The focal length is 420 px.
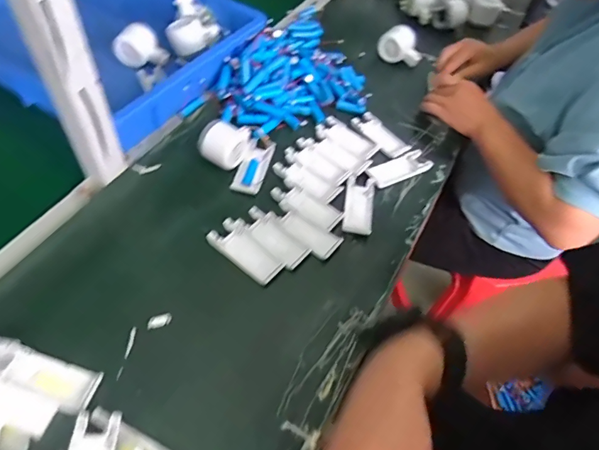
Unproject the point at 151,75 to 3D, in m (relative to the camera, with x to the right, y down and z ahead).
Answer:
(-0.256, -0.258, 0.737)

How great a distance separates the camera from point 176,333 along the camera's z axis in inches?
19.62

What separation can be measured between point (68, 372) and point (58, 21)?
1.158 ft

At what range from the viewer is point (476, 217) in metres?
0.831

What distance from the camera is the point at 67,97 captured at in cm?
47.4

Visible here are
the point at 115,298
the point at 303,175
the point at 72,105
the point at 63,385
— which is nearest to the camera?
the point at 63,385

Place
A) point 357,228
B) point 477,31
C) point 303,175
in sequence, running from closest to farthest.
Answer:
point 357,228 → point 303,175 → point 477,31

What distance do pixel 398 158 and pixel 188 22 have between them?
0.456 m

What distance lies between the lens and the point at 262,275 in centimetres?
54.1

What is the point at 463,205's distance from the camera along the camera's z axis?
2.790 ft

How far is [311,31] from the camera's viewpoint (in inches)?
34.41

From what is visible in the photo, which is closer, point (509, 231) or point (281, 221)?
point (281, 221)

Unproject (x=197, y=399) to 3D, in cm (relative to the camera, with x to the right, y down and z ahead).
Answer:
(-11.2, 19.0, 46.3)

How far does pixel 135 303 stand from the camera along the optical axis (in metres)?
0.529

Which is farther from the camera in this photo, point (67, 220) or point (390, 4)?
point (390, 4)

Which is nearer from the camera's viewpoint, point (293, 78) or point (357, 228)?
point (357, 228)

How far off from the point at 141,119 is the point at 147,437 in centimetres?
44.0

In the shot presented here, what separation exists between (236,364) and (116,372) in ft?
0.423

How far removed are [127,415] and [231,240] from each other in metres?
0.233

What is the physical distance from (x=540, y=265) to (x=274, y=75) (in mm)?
629

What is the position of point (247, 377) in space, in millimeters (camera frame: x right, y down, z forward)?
(-60, 175, 490)

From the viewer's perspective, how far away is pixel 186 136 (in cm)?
66.7

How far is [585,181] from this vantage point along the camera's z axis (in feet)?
1.770
